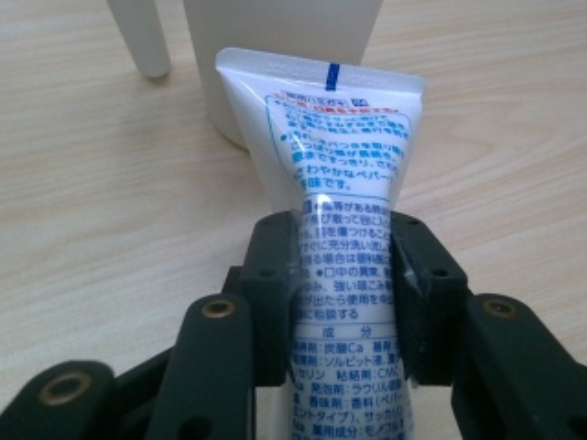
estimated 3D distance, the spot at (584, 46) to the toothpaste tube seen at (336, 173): 26 cm.
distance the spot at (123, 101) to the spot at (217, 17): 10 cm.
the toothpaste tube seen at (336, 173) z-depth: 9 cm.
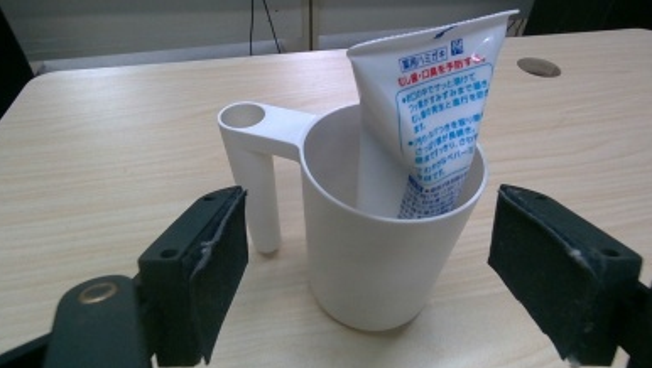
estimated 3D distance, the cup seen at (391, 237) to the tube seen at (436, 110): 5 cm.
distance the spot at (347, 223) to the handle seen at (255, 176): 6 cm.
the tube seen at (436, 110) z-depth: 11 cm.
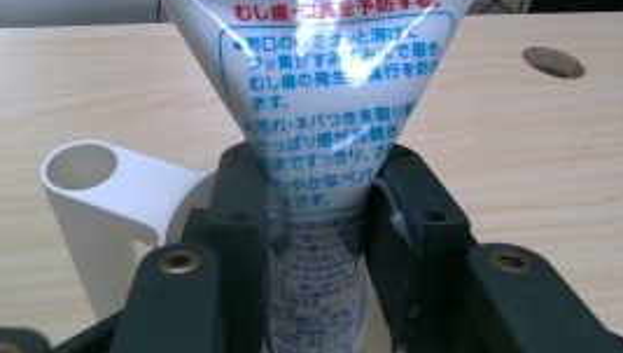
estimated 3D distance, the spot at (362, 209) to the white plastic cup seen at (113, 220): 7 cm.
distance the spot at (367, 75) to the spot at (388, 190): 2 cm.
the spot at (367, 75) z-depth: 9 cm.
